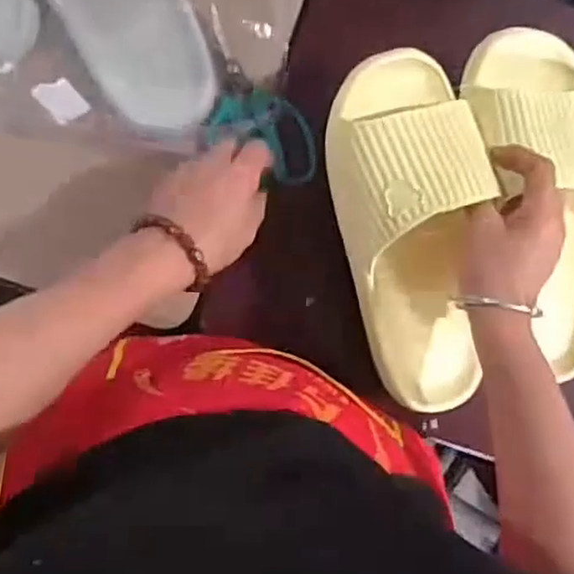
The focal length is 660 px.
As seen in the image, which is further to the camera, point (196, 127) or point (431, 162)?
point (196, 127)

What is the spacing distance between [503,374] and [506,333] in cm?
2.5

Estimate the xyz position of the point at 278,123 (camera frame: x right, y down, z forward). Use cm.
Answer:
(-0.6, -12.7, 50.4)

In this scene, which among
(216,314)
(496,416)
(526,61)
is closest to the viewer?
(496,416)

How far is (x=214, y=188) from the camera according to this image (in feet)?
1.353

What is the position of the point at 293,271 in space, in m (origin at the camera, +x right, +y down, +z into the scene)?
(0.006, -0.013, 0.527)

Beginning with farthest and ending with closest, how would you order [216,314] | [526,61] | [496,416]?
1. [216,314]
2. [526,61]
3. [496,416]

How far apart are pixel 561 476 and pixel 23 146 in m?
0.449

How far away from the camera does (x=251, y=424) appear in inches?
13.61

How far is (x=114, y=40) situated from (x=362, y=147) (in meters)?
0.200

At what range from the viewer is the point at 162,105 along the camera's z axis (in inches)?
19.03

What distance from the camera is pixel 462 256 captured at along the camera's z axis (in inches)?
16.86

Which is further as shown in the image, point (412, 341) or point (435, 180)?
point (412, 341)

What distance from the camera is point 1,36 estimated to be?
478 mm

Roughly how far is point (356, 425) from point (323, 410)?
2.9cm

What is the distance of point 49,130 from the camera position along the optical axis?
521mm

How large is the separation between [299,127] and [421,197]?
0.136 m

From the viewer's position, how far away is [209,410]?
1.139ft

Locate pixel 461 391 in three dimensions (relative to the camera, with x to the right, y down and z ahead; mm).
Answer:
(127, 75, 486)

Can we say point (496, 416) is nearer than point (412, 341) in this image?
Yes

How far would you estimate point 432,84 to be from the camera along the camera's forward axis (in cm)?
46.8

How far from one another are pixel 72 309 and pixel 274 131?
22.3 cm

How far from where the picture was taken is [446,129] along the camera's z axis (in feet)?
1.413
